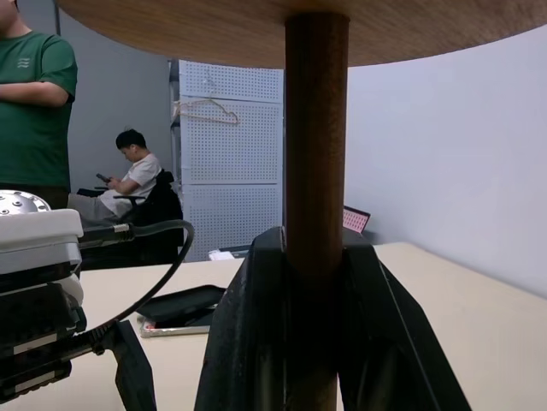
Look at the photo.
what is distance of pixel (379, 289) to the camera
6.6 cm
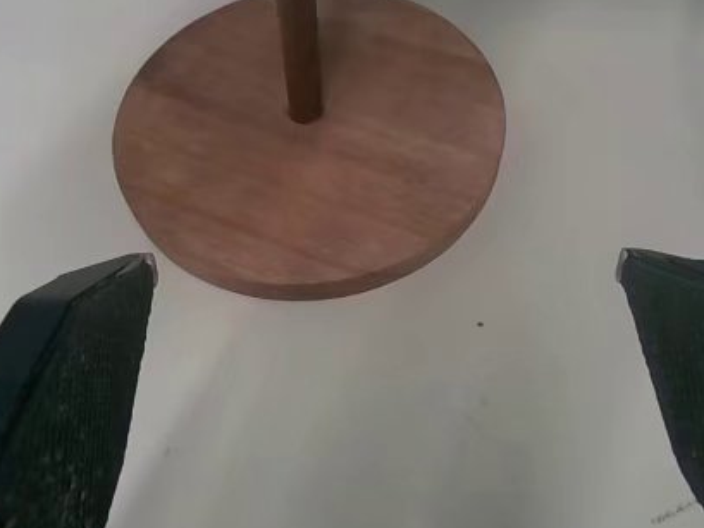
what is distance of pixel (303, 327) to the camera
21.3 cm
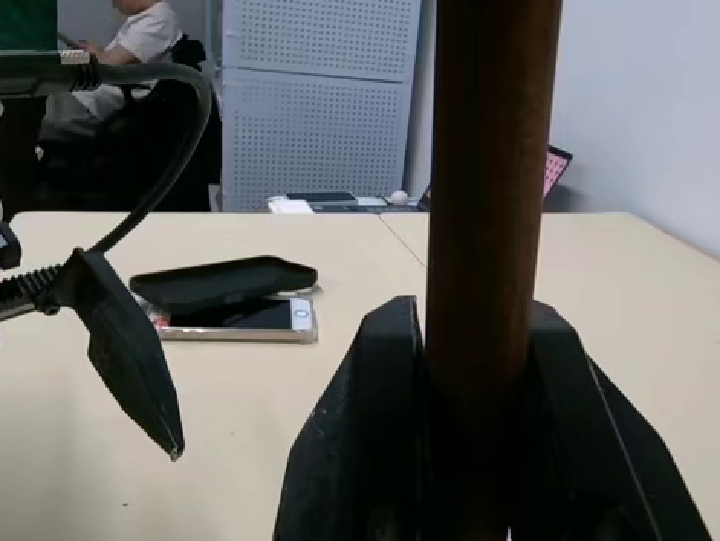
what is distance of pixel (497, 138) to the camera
6.3 cm
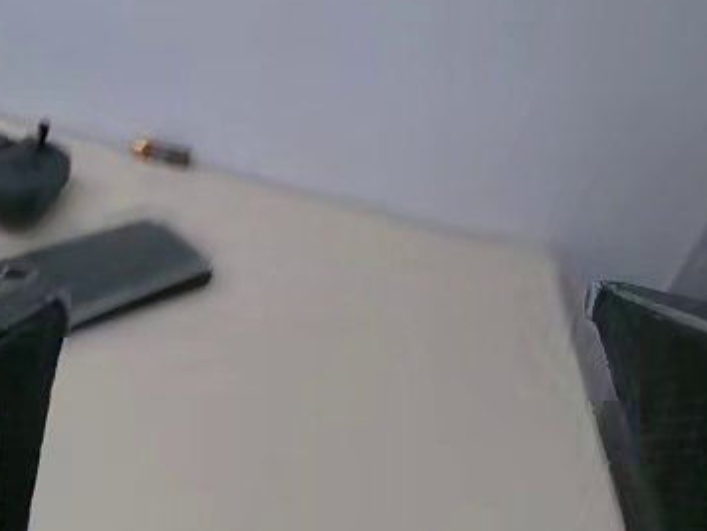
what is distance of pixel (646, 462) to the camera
9.6 cm
